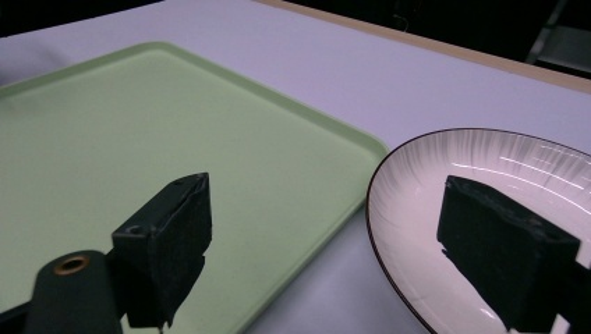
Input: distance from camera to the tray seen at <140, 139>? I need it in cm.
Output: 27.7
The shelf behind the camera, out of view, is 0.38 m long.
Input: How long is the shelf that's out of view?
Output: The shelf is 0.38 m long.
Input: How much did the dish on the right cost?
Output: Can't tell from the photo.
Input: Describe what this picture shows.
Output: Two dark gripper fingers reach over a pale table holding a light green tray and a whitish dish with a dark rim.
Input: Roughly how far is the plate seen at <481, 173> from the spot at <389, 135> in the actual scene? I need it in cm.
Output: 7.9
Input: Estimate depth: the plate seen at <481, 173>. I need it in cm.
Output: 22.4
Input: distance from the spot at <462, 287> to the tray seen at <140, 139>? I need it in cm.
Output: 27.6
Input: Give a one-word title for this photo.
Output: Tableware
